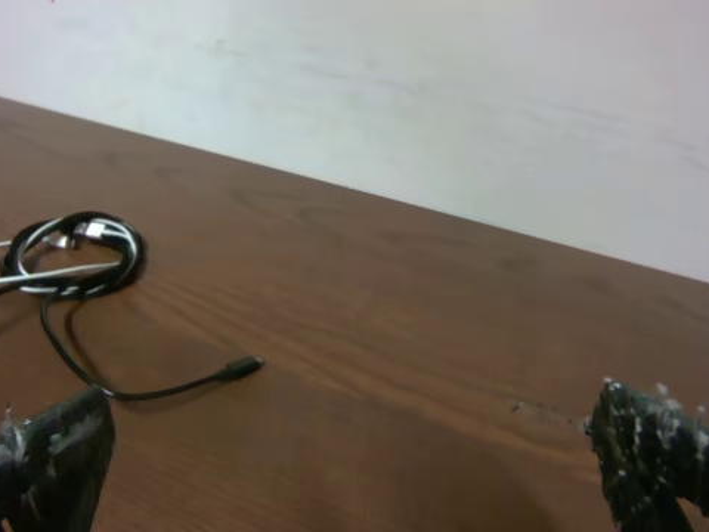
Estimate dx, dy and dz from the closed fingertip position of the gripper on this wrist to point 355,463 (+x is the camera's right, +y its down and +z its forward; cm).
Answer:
(0.3, 8.5, 19.4)

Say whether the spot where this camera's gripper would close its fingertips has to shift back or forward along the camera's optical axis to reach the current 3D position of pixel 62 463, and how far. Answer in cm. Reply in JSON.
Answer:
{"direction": "back", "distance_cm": 1.8}

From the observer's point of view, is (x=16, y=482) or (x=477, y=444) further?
(x=477, y=444)

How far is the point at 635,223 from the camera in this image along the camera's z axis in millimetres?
560

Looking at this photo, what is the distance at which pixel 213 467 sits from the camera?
0.27m

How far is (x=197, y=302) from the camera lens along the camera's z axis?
39.7cm

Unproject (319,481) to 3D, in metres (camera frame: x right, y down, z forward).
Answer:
(-0.020, 0.124, 0.276)

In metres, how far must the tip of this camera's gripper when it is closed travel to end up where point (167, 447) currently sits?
0.22

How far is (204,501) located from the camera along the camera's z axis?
254 millimetres

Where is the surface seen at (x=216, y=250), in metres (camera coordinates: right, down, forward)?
(-0.136, -0.015, 0.470)

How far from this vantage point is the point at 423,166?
1.998 ft

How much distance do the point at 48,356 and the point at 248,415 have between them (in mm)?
147

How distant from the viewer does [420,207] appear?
632mm

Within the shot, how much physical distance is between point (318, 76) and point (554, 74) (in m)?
0.28

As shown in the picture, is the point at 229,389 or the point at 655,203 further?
the point at 655,203

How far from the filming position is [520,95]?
1.761 ft

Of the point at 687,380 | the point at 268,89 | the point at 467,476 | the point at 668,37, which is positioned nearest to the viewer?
the point at 467,476

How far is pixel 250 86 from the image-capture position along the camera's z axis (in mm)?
633

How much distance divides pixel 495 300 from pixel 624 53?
0.29 m

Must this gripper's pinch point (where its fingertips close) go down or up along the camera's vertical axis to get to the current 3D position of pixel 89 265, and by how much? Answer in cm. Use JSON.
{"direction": "up", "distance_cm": 3.5}

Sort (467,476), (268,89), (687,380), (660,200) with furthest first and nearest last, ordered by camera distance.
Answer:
(268,89) → (660,200) → (687,380) → (467,476)

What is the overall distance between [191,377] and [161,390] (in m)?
0.02

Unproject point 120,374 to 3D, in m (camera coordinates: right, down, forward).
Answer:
(-0.158, 0.074, 0.319)

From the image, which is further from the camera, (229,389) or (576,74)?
(576,74)

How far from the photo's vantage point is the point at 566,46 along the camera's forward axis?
50.3cm

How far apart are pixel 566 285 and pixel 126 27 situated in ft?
2.17

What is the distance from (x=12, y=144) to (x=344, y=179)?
0.45 meters
